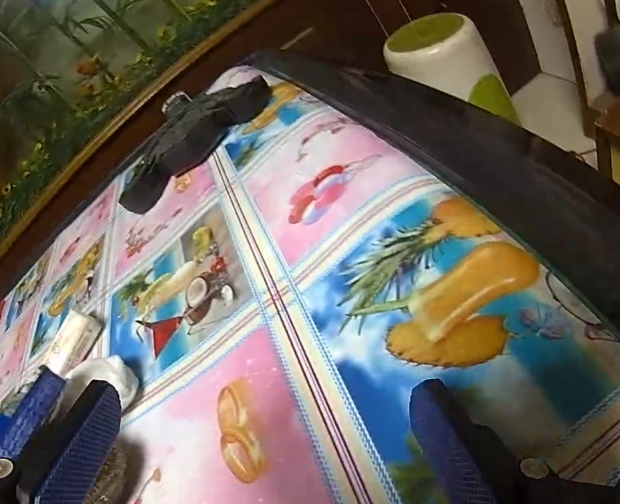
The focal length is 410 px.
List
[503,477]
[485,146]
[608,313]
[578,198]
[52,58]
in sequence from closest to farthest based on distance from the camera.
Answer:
[503,477] < [608,313] < [578,198] < [485,146] < [52,58]

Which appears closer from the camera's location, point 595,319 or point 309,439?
point 595,319

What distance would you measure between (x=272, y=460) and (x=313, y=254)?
0.105 m

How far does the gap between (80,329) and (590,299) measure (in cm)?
32.1

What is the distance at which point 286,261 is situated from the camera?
8.75 inches

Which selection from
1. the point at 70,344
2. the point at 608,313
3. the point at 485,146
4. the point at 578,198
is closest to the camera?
the point at 608,313

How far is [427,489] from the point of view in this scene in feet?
0.357

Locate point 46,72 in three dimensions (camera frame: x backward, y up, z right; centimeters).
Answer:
(-100.6, 58.6, -80.8)

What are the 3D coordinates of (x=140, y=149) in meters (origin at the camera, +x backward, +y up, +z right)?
(-0.566, 0.157, -0.251)

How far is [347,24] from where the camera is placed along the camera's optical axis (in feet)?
3.858

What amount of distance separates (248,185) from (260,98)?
0.425ft

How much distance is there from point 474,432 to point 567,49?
61.65 inches

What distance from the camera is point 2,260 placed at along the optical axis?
115.4cm

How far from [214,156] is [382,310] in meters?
0.281

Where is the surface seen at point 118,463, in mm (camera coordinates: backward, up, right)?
(-170, -107, -94)

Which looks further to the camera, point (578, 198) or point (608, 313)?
point (578, 198)

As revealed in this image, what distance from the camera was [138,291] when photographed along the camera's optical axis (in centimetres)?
30.4

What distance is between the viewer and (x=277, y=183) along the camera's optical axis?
0.921 ft

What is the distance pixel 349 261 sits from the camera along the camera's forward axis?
0.194 meters

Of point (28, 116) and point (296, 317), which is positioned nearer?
point (296, 317)

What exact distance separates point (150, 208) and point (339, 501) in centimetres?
35.4

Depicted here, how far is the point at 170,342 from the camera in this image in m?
0.239

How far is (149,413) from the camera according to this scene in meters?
0.207
